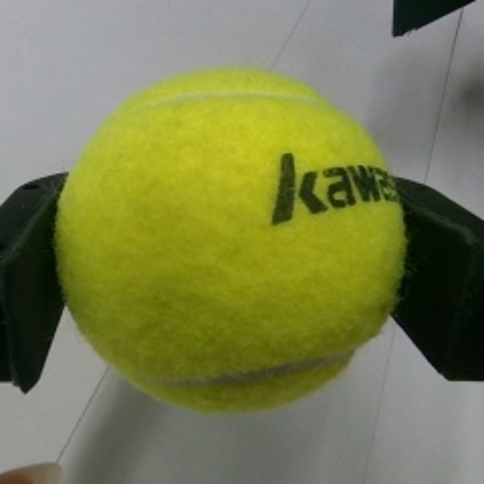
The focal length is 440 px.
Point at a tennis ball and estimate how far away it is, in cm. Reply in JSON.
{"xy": [230, 230], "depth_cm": 6.8}
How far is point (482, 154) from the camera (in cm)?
23.0
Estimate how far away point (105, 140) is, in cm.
7.7
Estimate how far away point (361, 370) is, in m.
0.162
